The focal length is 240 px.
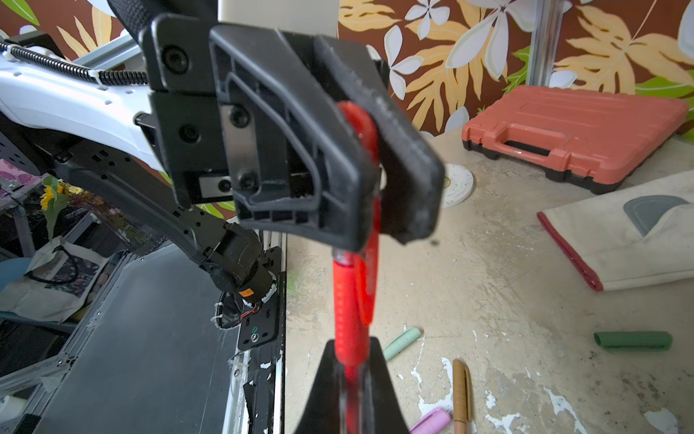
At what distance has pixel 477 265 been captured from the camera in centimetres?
36.8

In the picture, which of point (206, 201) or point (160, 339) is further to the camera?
point (160, 339)

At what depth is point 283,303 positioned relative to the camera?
1.479 feet

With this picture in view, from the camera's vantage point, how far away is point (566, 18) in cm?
53.0

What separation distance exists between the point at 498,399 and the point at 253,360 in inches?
13.45

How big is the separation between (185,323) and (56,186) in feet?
1.454

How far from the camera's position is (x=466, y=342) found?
0.308m

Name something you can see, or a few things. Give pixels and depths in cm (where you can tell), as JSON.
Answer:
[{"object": "dark green cap", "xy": [633, 340], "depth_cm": 24.9}, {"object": "red pen cap", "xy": [347, 300]}]

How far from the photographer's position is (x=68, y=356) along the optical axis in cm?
55.0

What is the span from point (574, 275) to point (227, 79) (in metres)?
0.424

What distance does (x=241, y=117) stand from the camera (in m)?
0.085

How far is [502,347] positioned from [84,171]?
0.533m

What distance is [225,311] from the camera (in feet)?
1.553

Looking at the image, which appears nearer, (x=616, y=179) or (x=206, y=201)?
(x=206, y=201)

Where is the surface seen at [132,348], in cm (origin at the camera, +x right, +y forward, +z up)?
(-44.2, 50.4, -25.4)

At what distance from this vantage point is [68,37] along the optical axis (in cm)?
42.5

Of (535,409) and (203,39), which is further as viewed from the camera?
(535,409)

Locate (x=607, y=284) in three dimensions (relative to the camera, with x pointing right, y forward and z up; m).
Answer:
(0.309, 0.286, -0.074)
